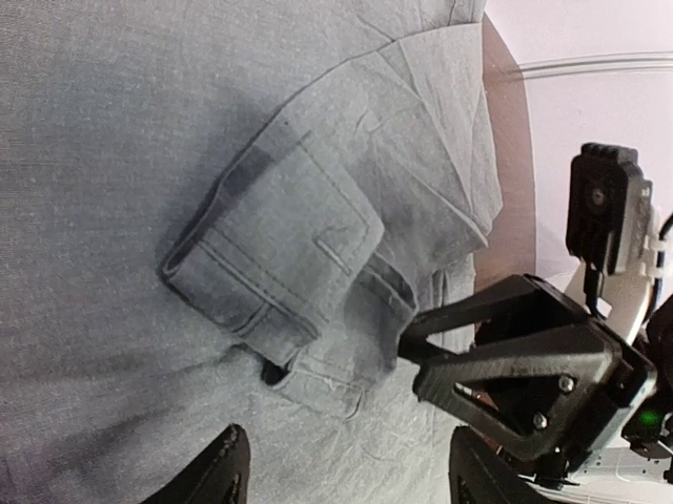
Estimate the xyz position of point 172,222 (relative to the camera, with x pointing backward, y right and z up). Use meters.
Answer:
(-0.100, -0.053, 0.013)

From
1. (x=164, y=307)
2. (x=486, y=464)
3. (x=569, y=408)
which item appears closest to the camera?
(x=486, y=464)

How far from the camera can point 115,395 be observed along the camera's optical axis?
0.275ft

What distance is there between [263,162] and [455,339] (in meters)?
0.193

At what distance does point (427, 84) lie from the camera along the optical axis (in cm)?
22.0

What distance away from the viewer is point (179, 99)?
98 millimetres

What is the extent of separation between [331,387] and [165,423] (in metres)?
0.082

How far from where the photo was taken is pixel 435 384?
0.121 m

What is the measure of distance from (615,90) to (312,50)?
2.449 ft

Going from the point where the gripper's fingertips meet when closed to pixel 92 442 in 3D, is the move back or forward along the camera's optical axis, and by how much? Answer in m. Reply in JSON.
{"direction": "back", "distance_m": 0.017}

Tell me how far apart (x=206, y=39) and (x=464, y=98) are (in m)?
0.239

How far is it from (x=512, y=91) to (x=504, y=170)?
0.660 ft

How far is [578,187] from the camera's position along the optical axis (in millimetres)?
134

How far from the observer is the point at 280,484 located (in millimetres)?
133

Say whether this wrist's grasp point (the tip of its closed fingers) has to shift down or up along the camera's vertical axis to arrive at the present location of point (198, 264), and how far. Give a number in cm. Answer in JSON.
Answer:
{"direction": "up", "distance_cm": 5.2}

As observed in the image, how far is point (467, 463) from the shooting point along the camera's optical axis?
0.077m

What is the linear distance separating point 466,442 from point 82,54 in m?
0.152

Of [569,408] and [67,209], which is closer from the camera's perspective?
[67,209]

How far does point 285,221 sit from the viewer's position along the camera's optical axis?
116 millimetres

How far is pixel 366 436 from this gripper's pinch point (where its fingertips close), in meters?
0.104

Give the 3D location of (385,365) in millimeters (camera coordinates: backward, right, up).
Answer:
(-197, 23, -60)

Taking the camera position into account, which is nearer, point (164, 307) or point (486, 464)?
point (486, 464)

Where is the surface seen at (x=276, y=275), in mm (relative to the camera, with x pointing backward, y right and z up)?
(-115, -23, -4)

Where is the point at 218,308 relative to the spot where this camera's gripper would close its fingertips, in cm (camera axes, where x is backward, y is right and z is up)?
(-1.5, -4.2, 3.8)

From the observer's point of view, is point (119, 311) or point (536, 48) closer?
point (119, 311)

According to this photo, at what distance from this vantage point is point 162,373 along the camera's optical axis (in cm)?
9.7

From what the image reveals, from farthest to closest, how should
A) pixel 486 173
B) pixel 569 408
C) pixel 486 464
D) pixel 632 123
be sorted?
pixel 632 123
pixel 486 173
pixel 569 408
pixel 486 464
